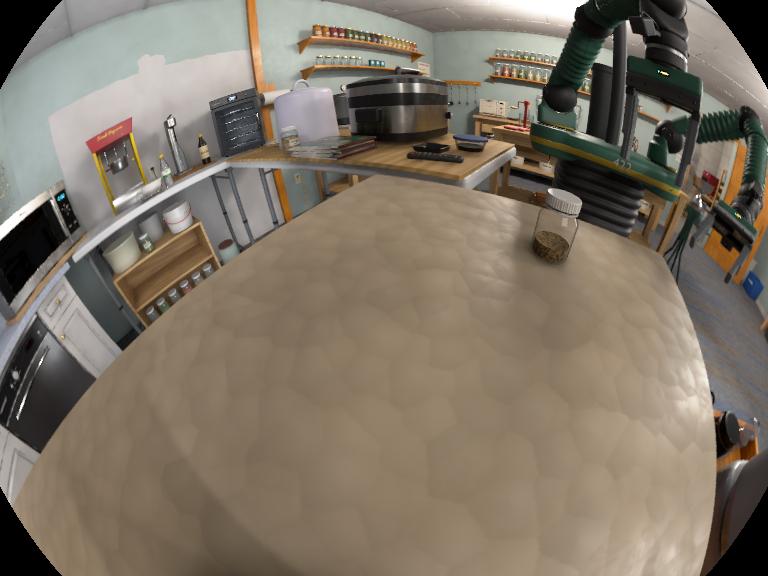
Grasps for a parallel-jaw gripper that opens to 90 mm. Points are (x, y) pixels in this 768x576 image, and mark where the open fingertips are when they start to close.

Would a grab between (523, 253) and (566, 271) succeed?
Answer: No

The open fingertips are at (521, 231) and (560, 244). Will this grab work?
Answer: No

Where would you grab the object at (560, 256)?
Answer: [[526, 241], [571, 260]]

